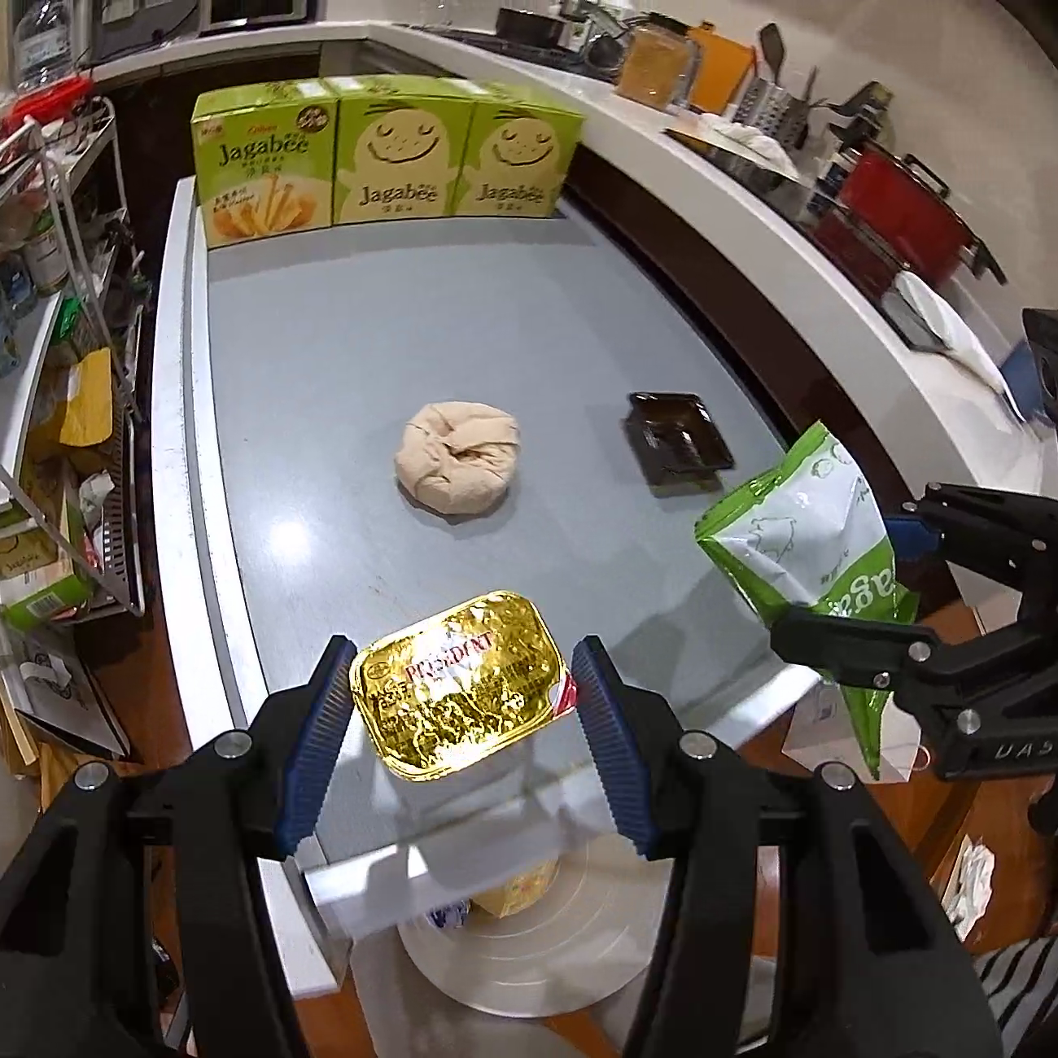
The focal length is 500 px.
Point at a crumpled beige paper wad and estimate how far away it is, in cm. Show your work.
Position in the image: (457, 469)
Edges: (401, 439), (514, 476)
Apparent span = √((514 − 401)² + (476 − 439)²) = 119 px
True span ≈ 5.3 cm
Distance = focal length × true span ÷ apparent span = 500 × 5.3 ÷ 119 = 22.3 cm
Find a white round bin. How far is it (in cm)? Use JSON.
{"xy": [533, 937], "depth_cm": 41.0}
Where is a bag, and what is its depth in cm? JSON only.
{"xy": [810, 530], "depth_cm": 12.8}
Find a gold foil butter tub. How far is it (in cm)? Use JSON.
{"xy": [464, 688], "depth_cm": 10.9}
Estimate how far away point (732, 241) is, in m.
0.263
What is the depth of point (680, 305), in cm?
35.8
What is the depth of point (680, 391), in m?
0.306
